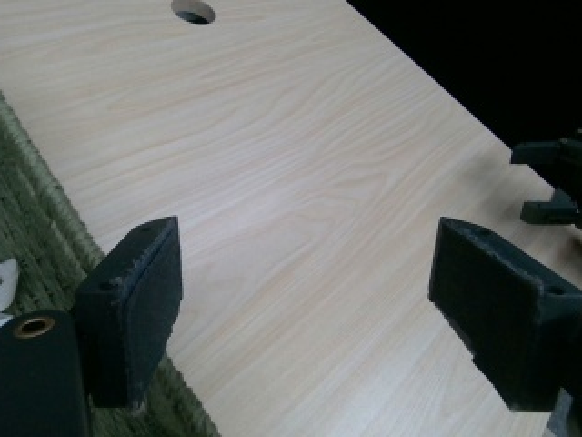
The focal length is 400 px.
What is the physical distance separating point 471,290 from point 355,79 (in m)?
0.438

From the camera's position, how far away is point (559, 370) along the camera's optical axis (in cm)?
7.2

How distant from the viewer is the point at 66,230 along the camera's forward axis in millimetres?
141

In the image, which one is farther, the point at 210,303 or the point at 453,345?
the point at 453,345

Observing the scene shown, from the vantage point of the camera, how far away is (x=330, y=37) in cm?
51.3

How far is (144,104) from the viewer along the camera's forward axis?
0.338 m

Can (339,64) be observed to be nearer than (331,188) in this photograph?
No

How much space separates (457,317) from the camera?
0.093 m

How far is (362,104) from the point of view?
0.460m

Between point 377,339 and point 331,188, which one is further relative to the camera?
point 331,188

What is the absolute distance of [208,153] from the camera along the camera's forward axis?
334 mm

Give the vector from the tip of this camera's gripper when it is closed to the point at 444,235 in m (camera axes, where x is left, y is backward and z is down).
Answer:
(-0.032, 0.015, -0.002)

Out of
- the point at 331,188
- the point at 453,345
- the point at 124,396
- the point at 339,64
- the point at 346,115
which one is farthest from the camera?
the point at 339,64

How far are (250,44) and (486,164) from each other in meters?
0.314

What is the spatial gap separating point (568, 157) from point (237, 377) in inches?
15.02

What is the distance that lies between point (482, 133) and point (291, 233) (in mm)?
341

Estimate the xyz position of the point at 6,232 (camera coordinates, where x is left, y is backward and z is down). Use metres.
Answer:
(0.179, -0.237, 0.009)

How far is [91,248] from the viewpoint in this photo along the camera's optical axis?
0.138 metres

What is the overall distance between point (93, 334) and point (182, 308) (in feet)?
0.651

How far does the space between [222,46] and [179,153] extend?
0.165 metres

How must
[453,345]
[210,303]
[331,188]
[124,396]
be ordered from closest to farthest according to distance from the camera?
[124,396]
[210,303]
[453,345]
[331,188]

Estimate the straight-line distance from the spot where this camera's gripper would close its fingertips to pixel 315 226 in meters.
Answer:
0.224

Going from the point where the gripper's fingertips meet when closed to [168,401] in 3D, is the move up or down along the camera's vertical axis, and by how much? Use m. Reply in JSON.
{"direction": "down", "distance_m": 0.054}

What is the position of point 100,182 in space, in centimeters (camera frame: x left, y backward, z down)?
(14.1, -28.4, -2.6)

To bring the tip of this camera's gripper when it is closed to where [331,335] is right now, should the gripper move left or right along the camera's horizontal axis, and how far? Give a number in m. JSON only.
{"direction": "right", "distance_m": 0.024}

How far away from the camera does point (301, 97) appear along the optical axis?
424mm

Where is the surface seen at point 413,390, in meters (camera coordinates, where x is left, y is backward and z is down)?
(-0.088, -0.288, 0.124)
